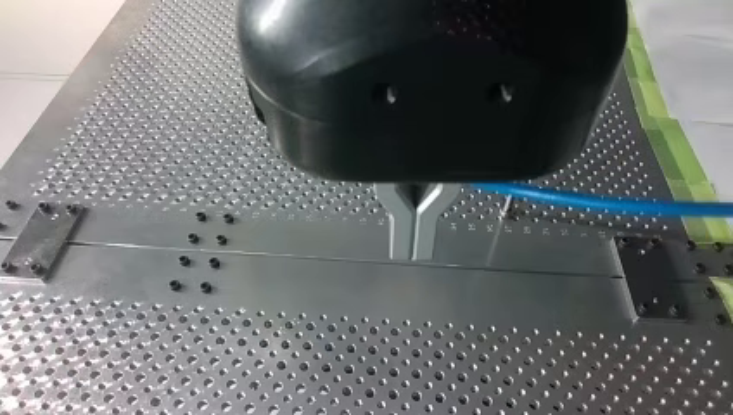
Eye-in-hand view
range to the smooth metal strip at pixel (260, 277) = 528 mm.
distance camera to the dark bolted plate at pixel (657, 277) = 532 mm.
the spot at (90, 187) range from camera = 604 mm.
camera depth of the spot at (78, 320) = 494 mm.
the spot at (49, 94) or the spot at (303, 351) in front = The spot at (303, 351).
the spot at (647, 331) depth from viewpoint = 497 mm.
